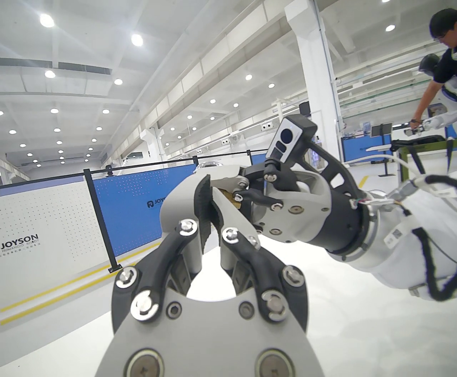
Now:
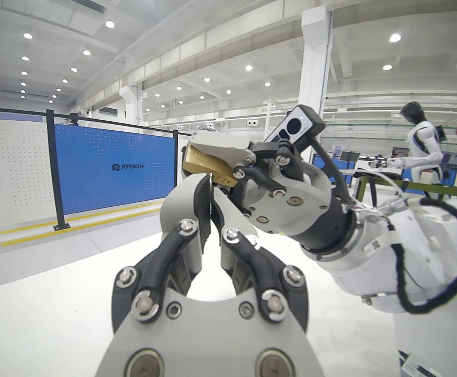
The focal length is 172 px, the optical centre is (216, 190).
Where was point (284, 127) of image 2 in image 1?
[279, 139]
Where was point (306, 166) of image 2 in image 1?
[301, 173]
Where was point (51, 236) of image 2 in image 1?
[108, 278]
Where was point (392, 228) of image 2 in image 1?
[409, 213]
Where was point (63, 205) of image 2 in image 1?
[113, 248]
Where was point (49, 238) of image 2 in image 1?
[106, 280]
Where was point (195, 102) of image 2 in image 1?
[207, 124]
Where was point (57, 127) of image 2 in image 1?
[95, 182]
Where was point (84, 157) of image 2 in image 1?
[122, 202]
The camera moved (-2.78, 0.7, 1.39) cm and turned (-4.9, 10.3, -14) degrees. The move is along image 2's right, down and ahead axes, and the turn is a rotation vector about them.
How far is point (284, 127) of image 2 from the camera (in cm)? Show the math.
In image 1: (279, 139)
Lens distortion: small
With the camera's turn undone = (279, 139) rotated by (4.9, -10.3, 14) degrees = (259, 139)
Parallax in x = 259 − 284 = -25 px
Pixels from centre = 259 − 216 = 43 px
Depth = (focal length × move right − pixels from centre × move ahead) / parallax = (172 × (-2.78) − 43 × 1.39) / (-25) = (-478.16 − 59.77) / (-25) = -537.93 / (-25) = 21.5 cm
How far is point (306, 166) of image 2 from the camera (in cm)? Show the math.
In image 1: (301, 173)
Lens distortion: small
With the camera's turn undone = (301, 173) rotated by (4.9, -10.3, 14) degrees = (269, 176)
Parallax in x = 269 − 306 = -37 px
Pixels from centre = 269 − 216 = 53 px
Depth = (focal length × move right − pixels from centre × move ahead) / parallax = (172 × (-2.78) − 53 × 1.39) / (-37) = (-478.16 − 73.67) / (-37) = -551.83 / (-37) = 14.9 cm
